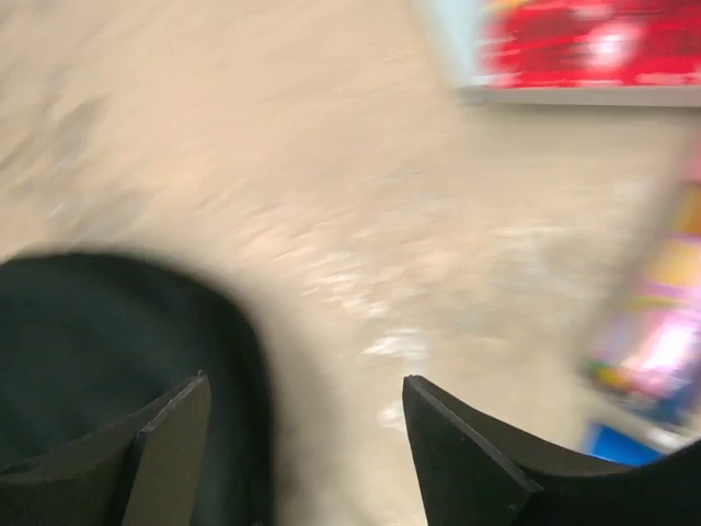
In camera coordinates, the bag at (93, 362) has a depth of 0.266 meters.
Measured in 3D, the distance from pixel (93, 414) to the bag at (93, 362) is 0.031 meters.
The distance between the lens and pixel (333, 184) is 0.281 meters.
